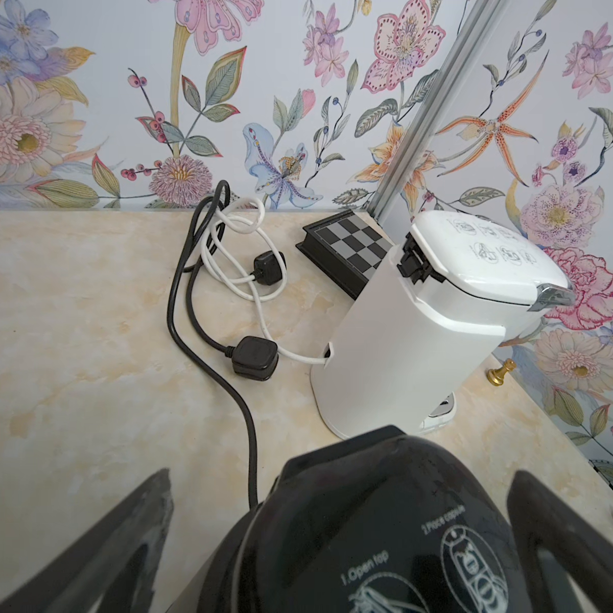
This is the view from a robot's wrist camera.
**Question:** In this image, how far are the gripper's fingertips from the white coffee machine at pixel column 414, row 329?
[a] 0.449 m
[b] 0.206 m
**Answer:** b

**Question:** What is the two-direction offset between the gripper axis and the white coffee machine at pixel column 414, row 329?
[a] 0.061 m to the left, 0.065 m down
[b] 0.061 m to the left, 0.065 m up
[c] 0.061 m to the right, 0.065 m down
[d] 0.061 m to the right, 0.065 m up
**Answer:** c

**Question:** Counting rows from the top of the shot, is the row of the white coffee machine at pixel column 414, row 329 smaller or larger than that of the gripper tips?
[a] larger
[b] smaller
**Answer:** b

